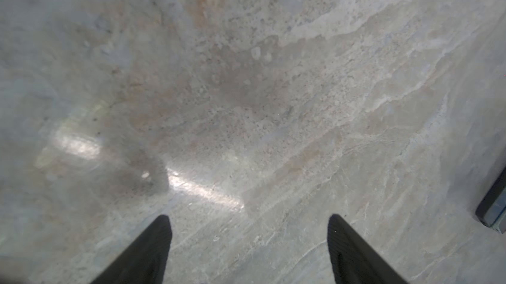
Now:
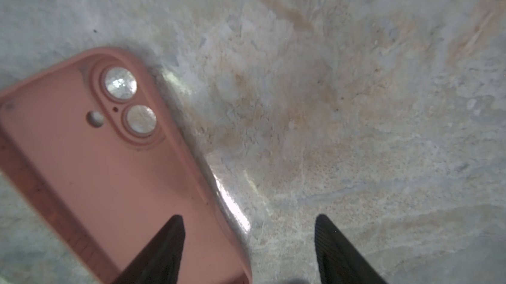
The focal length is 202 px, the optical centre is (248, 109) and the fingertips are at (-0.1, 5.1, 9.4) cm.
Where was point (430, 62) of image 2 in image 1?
[178, 34]
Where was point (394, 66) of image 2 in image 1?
[134, 57]
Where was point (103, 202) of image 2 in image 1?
out of view
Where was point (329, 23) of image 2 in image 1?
out of view
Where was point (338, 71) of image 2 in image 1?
[64, 95]
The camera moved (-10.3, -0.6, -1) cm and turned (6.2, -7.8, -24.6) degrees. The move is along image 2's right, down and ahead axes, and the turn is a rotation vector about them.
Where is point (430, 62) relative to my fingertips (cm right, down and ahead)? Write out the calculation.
Match in image 1: (178, 34)
Lens distortion: small
Corrected for the turn = (178, 34) rotated by (-6.2, 7.8, 24.6) degrees = (239, 44)
Disparity in x = 239 - 430 = -191 px
Pixels from centre = 239 - 248 = -9 px
Depth = (focal length · move right - pixels from centre · move ahead) / disparity = (202 · (-10.3) - (-9) · (-1)) / (-191) = (-2080.6 - 9) / (-191) = -2089.6 / (-191) = 10.9 cm
Right of the camera ≈ 9.9 cm
Down from the camera ≈ -2.4 cm
Offset = (right, down, depth) - fingertips = (9.9, -2.4, 10.9) - (-0.1, 5.1, 9.4) = (10.0, -7.5, 1.5) cm
Between the fingers? no
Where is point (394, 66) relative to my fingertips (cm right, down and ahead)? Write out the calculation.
Match in image 1: (134, 57)
Lens distortion: small
Corrected for the turn = (134, 57) rotated by (-6.2, 7.8, 24.6) degrees = (194, 48)
Disparity in x = 194 - 394 = -200 px
Pixels from centre = 194 - 248 = -54 px
Depth = (focal length · move right - pixels from centre · move ahead) / disparity = (202 · (-10.3) - (-54) · (-1)) / (-200) = (-2080.6 - 54) / (-200) = -2134.6 / (-200) = 10.7 cm
Right of the camera = (x - centre x) · depth / focal length = (394 - 248) · 10.7 / 202 = 7.7 cm
Down from the camera = (y - centre y) · depth / focal length = (66 - 109) · 10.7 / 202 = -2.3 cm
Offset = (right, down, depth) - fingertips = (7.7, -2.3, 10.7) - (-0.1, 5.1, 9.4) = (7.8, -7.4, 1.3) cm
Between the fingers? no
